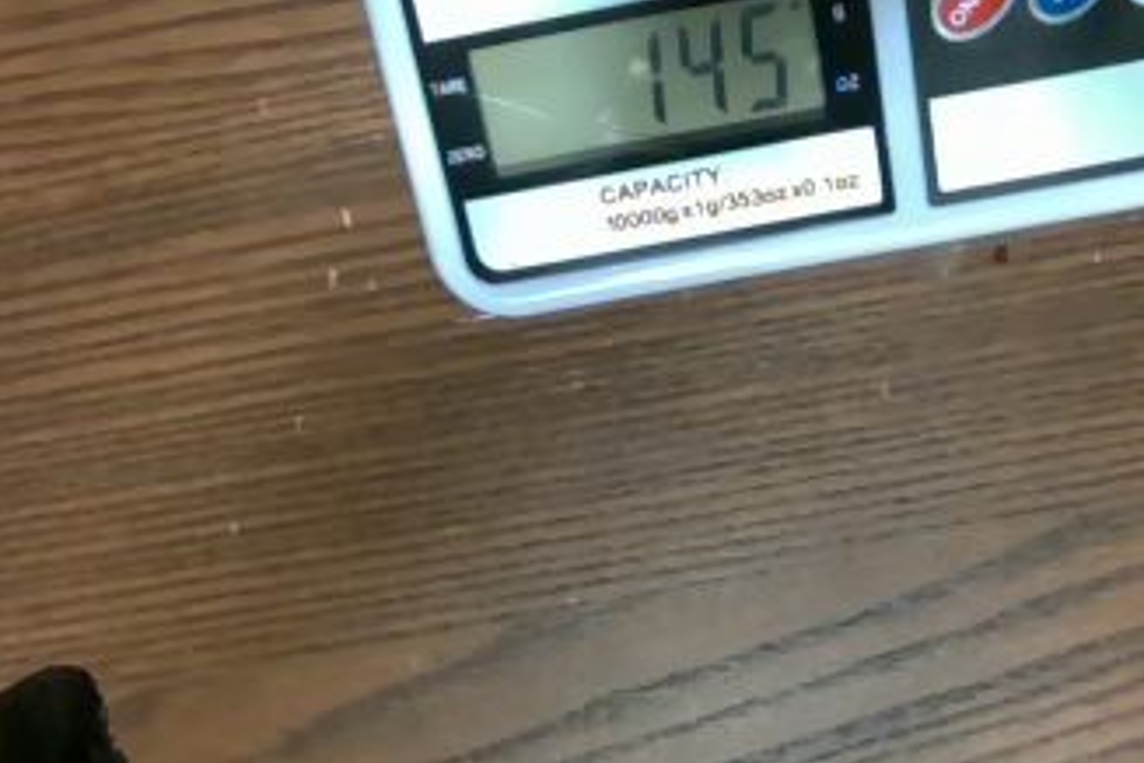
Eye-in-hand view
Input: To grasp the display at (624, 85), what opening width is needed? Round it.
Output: 2 cm
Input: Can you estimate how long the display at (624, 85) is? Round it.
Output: 5 cm
